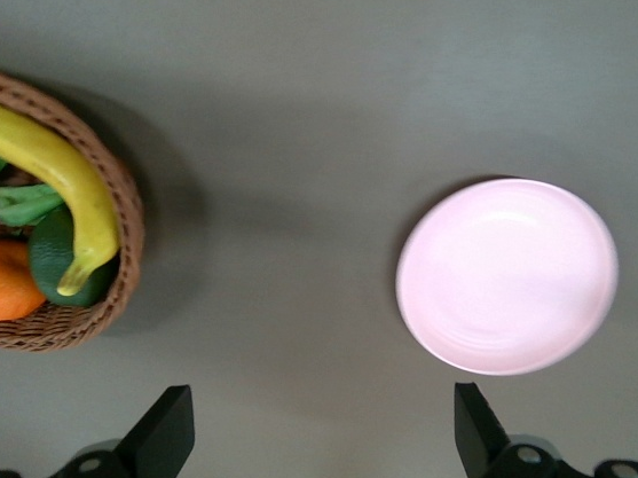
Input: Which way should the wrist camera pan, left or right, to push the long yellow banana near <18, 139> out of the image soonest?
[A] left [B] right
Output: [B] right
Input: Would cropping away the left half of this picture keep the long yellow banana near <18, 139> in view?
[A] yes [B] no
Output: [B] no
